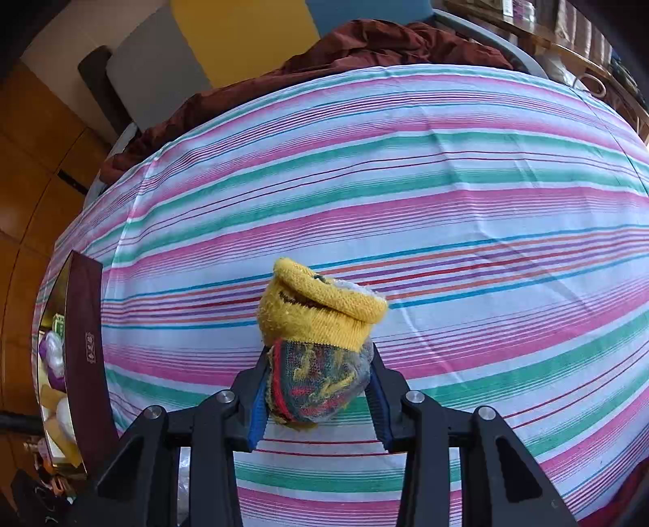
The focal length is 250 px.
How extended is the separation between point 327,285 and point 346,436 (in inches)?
3.18

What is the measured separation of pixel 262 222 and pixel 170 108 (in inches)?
35.13

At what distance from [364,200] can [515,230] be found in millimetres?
105

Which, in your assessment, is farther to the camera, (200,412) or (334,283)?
(334,283)

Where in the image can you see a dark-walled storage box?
(83, 345)

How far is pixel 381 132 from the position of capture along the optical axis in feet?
0.577

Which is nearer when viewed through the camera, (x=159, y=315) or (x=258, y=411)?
(x=258, y=411)

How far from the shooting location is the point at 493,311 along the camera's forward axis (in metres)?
0.113

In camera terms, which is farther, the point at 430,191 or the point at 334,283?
the point at 430,191

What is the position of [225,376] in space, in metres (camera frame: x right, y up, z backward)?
(-0.059, -0.059, -0.142)

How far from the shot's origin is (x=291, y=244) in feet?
0.532

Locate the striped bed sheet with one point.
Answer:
[446, 203]

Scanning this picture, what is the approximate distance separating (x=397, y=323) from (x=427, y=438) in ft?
0.245

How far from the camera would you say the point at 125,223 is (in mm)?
249

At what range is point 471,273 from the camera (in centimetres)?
12.4

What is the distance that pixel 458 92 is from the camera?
0.172 meters

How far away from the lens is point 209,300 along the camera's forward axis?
0.165 meters

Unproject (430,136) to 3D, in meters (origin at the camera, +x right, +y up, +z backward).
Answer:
(0.091, 0.119, -0.162)

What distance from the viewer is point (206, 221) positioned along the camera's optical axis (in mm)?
195
